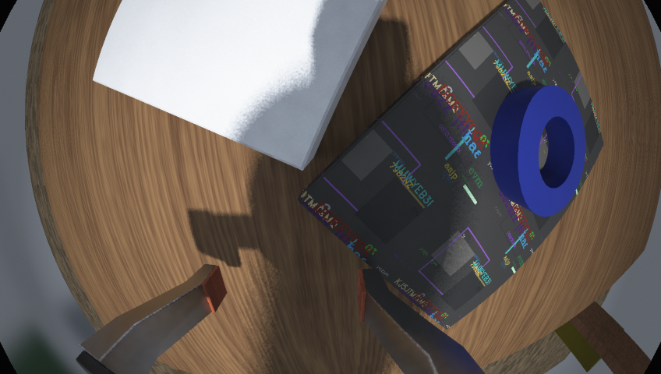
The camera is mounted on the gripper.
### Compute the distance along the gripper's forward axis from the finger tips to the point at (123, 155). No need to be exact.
2 centimetres.

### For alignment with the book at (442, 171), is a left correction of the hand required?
No.

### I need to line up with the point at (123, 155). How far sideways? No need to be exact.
Left: 11 centimetres.

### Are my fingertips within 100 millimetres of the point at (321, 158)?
Yes.

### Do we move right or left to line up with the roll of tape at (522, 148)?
Right.

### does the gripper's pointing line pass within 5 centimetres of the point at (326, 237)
Yes.

